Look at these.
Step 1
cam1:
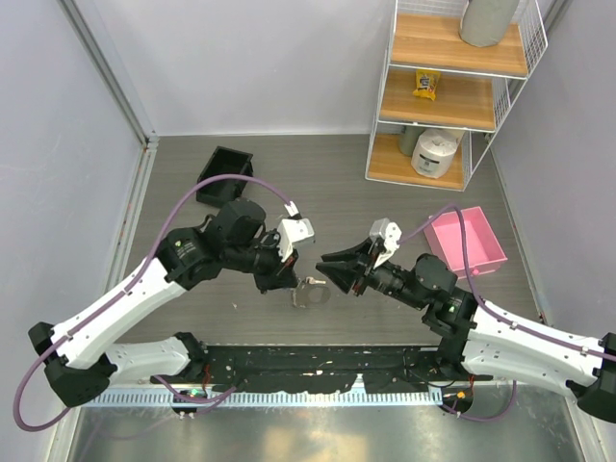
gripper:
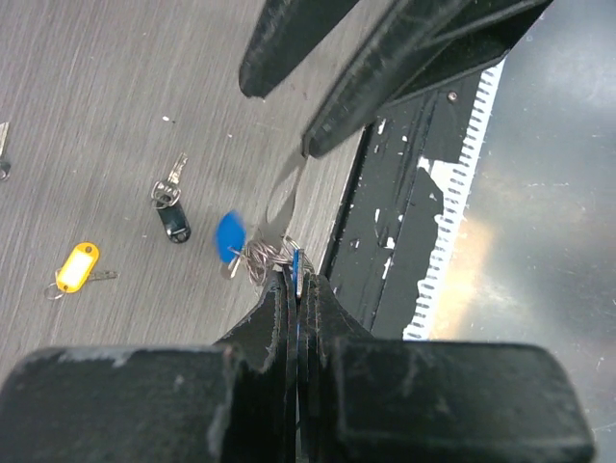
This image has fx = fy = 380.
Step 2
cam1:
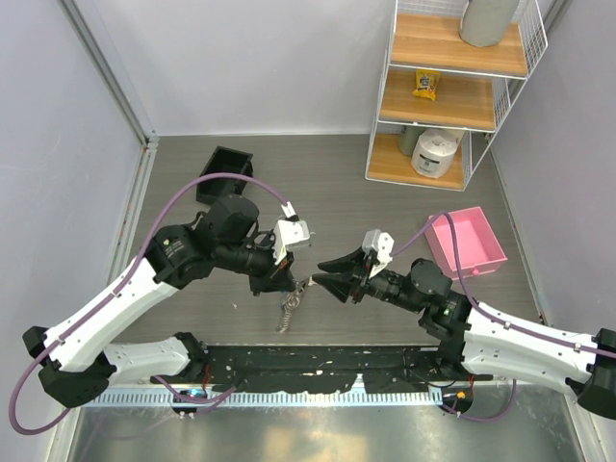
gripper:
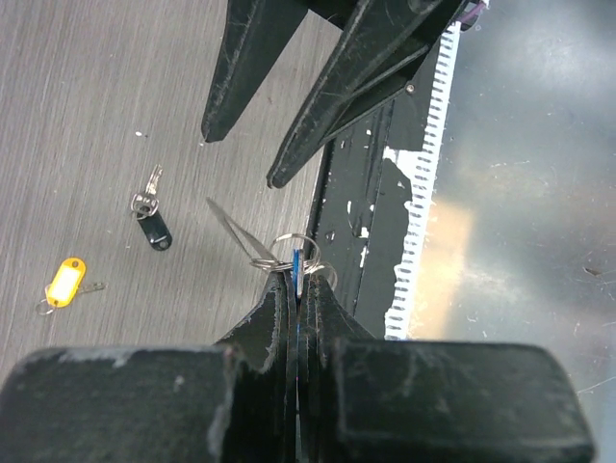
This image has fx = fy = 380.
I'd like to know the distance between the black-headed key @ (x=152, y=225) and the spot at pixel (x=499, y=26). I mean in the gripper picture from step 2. About 47.4 cm.
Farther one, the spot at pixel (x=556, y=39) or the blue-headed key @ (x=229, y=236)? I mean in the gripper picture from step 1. The spot at pixel (x=556, y=39).
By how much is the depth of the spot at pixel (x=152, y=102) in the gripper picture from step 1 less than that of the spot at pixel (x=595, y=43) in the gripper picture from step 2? 13.9 cm.
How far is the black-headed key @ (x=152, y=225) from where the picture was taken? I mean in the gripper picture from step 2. About 37.7 cm.
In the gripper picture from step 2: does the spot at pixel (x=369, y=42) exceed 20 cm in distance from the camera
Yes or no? No.
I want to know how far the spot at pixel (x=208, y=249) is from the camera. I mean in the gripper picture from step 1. About 36.9 cm.
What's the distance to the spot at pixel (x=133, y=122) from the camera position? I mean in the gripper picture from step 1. About 35.4 cm.
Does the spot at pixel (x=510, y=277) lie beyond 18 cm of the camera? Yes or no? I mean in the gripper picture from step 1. Yes.
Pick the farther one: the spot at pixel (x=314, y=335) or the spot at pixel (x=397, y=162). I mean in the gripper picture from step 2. The spot at pixel (x=397, y=162).
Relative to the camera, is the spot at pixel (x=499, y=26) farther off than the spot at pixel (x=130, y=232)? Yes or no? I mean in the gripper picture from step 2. Yes.
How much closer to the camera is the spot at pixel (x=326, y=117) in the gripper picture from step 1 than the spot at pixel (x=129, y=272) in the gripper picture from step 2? 27.4 cm.
